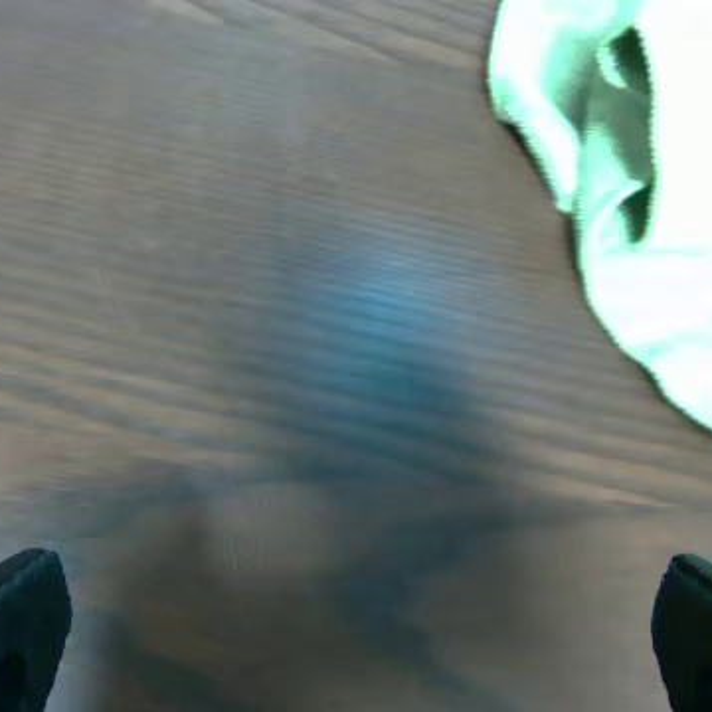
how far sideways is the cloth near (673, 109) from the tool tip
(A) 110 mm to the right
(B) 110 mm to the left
(A)
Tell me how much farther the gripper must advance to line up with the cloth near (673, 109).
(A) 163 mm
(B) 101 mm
(A)
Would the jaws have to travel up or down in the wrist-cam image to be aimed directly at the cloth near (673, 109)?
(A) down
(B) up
(B)
